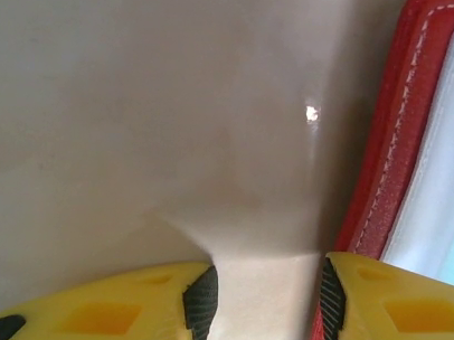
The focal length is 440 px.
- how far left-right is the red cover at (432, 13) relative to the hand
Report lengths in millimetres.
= 26 right
